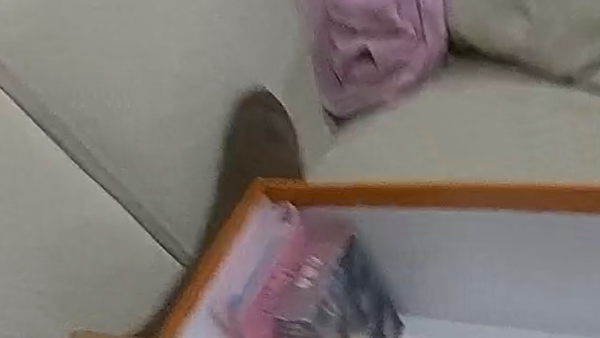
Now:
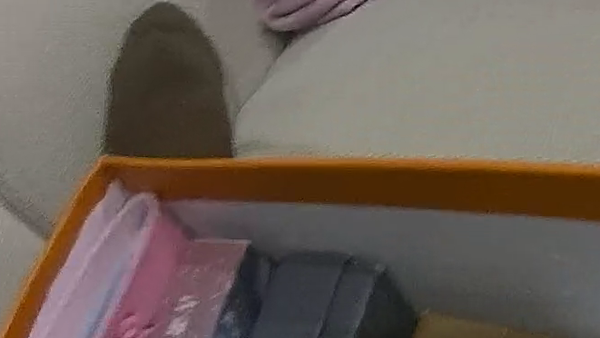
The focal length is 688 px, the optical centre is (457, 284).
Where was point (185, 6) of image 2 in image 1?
[273, 91]
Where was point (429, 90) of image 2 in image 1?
[447, 159]
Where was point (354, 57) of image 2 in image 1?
[396, 135]
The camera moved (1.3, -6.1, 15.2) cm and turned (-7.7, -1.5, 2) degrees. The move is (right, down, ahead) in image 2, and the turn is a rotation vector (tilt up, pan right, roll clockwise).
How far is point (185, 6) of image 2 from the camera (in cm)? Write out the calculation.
In image 1: (273, 91)
Lens distortion: too large to triangulate
Estimated depth ≈ 35.7 cm
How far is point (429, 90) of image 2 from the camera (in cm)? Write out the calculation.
In image 1: (447, 159)
Lens distortion: small
With the camera's turn undone = (447, 159) rotated by (7.7, 1.5, -2) degrees = (459, 61)
Parallax in x = 459 − 429 = 30 px
Pixels from centre = 459 − 457 = 2 px
Depth = (focal length × move right − pixels from centre × move ahead) ÷ parallax = (688 × 1.3 − 2 × 15.2) ÷ 30 = (894.4 − 30.4) ÷ 30 = 864 ÷ 30 = 28.8 cm
